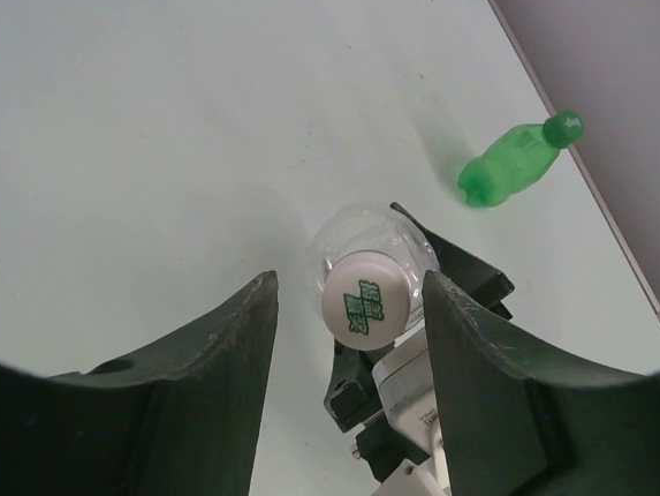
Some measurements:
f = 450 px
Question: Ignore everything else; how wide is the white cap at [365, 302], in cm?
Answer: 3.0cm

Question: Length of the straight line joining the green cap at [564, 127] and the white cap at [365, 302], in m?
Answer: 0.331m

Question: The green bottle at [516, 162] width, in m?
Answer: 0.057m

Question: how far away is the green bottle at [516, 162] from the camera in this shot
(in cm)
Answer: 45.6cm

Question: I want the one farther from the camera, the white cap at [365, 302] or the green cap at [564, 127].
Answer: the green cap

